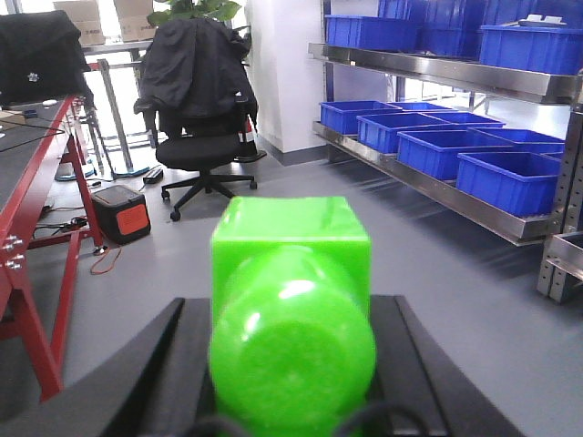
From the green block at pixel column 289, row 265, how far is the spot at column 529, row 269?
A: 7.4 ft B: 4.1 ft
A: 7.4 ft

What distance separates the green block at pixel column 289, row 265 from the camera?
A: 0.3 ft B: 0.1 ft
A: 0.3 ft

Please tell me the depth of the spot at column 463, row 160 as seen from the camera.
A: 10.9 ft B: 6.3 ft
B: 6.3 ft

Give me the direct distance from the rounded stud at pixel column 291, row 365 to the spot at column 463, row 160.
A: 6.6 ft B: 3.6 ft C: 2.0 ft D: 1.1 ft
A: 6.6 ft

Who is nearer to the camera, the rounded stud at pixel column 291, row 365 or the spot at column 521, row 55?
A: the rounded stud at pixel column 291, row 365 B: the spot at column 521, row 55
A: the rounded stud at pixel column 291, row 365

